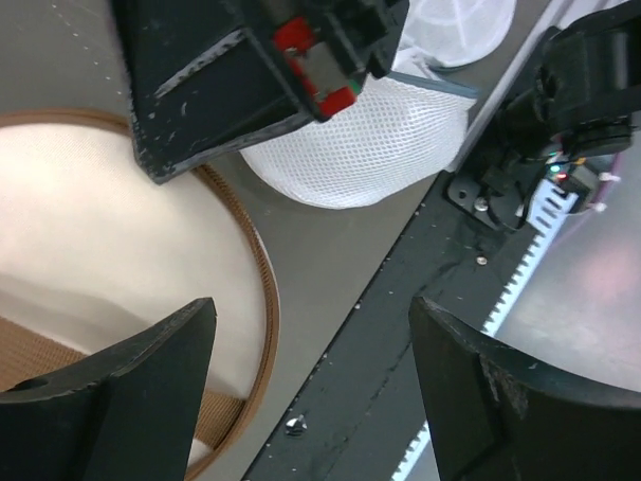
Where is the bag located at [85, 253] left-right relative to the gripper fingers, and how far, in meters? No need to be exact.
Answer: Left 0.09 meters
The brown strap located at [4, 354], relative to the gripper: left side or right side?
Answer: Left
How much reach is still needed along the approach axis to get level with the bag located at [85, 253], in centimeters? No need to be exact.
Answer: ~2 centimeters
